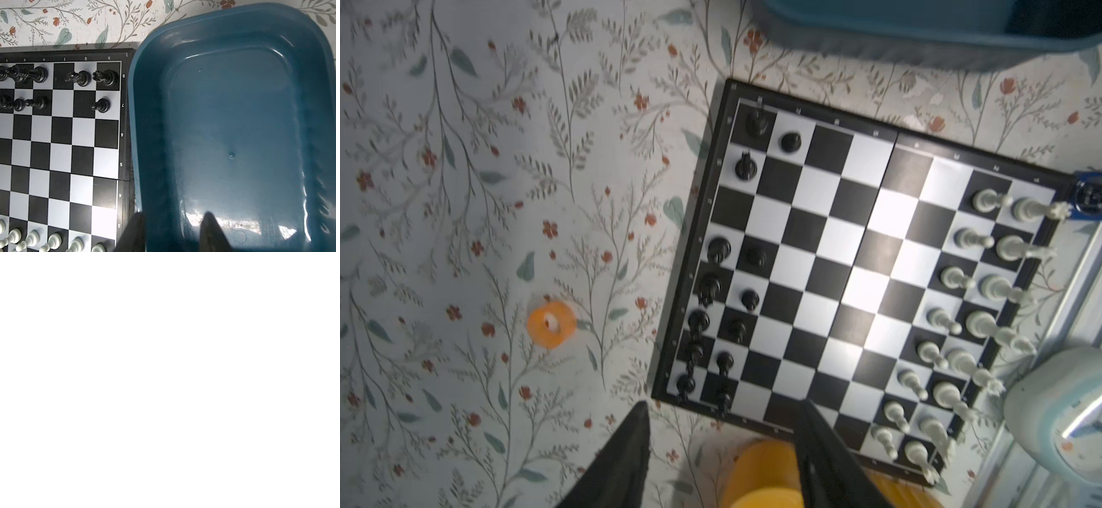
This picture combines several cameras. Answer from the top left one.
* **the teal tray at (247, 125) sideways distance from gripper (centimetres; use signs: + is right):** 7.9
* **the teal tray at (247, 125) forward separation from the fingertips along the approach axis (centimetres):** 13.7
